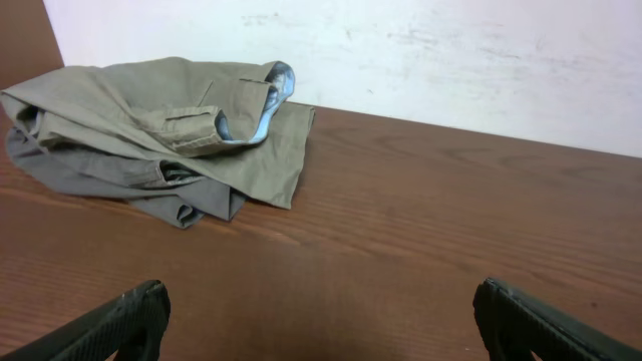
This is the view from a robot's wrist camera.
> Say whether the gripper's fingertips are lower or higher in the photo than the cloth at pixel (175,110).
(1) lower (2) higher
(1) lower
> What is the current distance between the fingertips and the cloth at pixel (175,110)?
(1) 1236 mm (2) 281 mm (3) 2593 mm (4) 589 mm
(2) 281 mm
